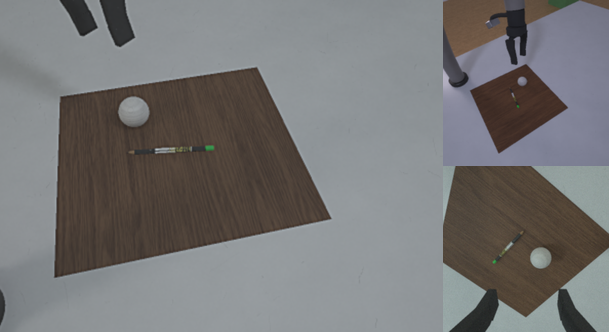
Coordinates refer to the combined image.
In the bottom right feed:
- fingertip plane to the ball: 0.101 meters
- fingertip plane to the pencil: 0.152 meters
- vertical TCP jog to the ball in wrist frame: Up 0.008 meters
- the ball L/R of the fingertips: Right
- the pencil height off gripper centerline, wrist view: Up 0.013 meters
- end effector lateral offset to the pencil: Left 0.052 meters
